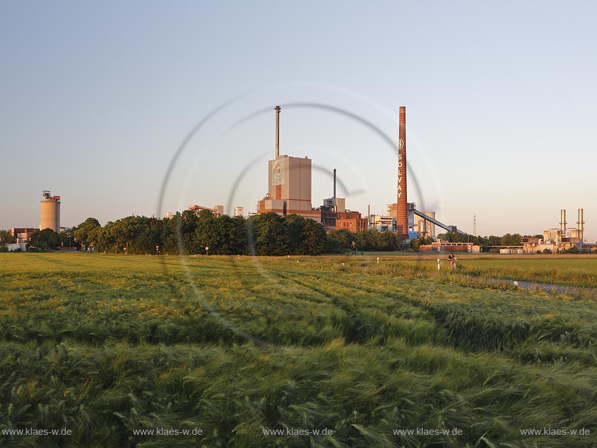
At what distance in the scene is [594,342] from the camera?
11.8m

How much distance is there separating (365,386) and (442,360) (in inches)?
107

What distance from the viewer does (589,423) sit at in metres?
7.69

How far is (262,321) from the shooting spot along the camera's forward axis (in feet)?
41.2

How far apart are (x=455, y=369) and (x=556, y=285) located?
109 feet

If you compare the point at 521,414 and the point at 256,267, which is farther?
the point at 256,267

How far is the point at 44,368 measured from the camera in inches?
331

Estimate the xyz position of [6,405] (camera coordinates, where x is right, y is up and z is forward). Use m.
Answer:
(-4.63, -2.89, 7.50)

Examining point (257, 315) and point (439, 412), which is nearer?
point (439, 412)

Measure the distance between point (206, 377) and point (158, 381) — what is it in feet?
2.68

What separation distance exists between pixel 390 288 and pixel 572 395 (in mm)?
12775

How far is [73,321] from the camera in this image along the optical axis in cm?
1202

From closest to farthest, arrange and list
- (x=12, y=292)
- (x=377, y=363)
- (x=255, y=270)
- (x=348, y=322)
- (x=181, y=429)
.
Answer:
(x=181, y=429), (x=377, y=363), (x=348, y=322), (x=12, y=292), (x=255, y=270)

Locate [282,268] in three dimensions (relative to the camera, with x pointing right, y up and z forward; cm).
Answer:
(-133, -379, 3991)

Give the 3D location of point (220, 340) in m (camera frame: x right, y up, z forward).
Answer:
(-1.84, -2.76, 11.12)

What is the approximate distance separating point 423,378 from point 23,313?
10877 mm

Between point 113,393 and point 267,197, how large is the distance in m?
11.6

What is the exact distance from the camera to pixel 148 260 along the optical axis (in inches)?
2392

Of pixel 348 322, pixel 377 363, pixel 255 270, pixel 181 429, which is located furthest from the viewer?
pixel 255 270

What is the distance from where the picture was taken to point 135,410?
284 inches

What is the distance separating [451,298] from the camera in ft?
58.7

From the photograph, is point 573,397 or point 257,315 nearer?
point 573,397

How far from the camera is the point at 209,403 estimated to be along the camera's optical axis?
7.44m
